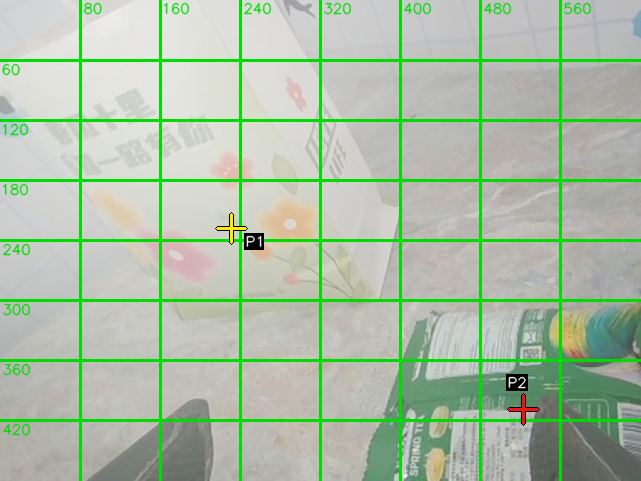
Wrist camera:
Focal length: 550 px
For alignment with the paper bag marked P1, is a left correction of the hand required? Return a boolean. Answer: true
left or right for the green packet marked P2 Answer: right
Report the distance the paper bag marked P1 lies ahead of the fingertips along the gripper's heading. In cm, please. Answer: 27.7
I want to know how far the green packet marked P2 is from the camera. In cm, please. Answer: 28.2
